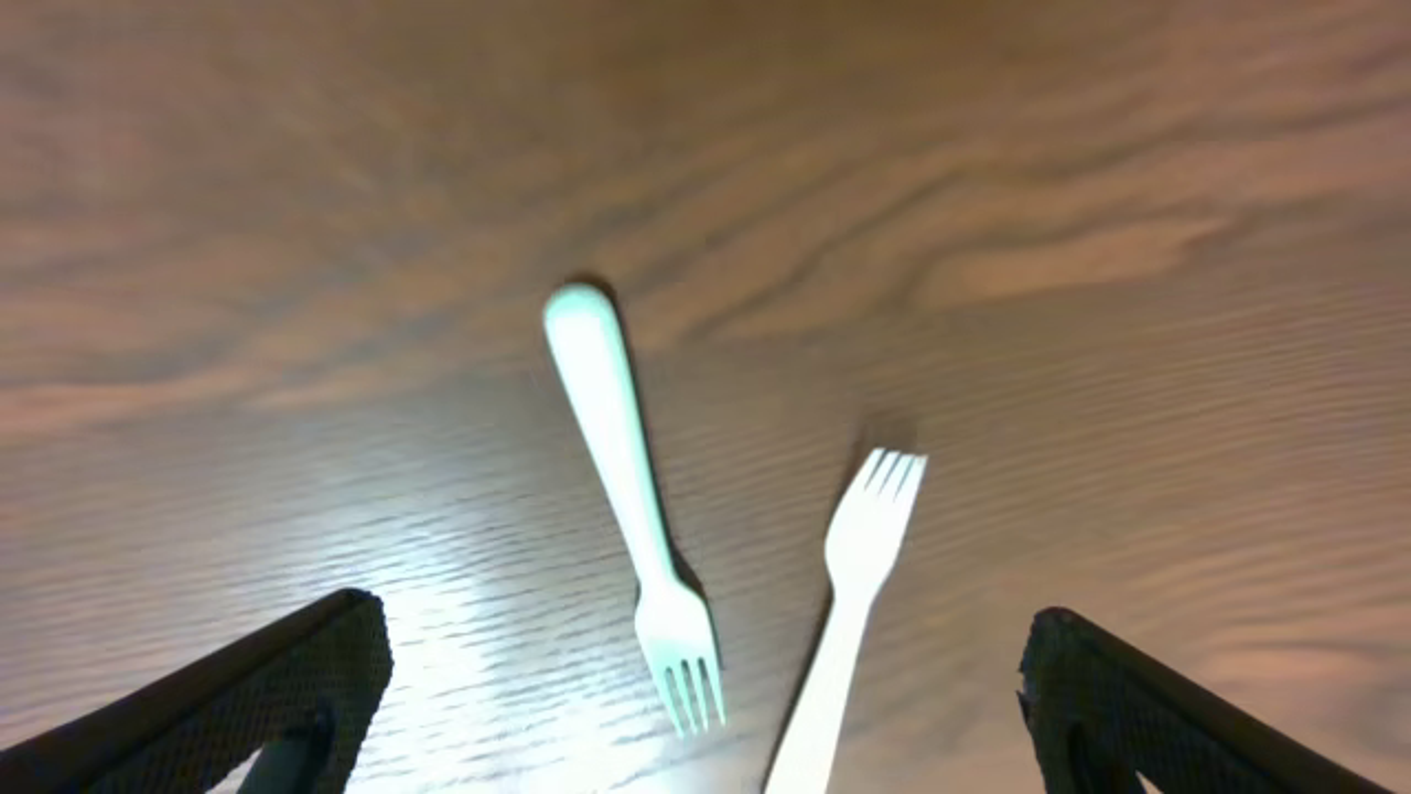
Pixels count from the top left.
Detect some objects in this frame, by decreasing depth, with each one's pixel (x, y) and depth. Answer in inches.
1. white plastic fork: [863, 541], 10.1 in
2. white plastic fork: [585, 338], 9.0 in

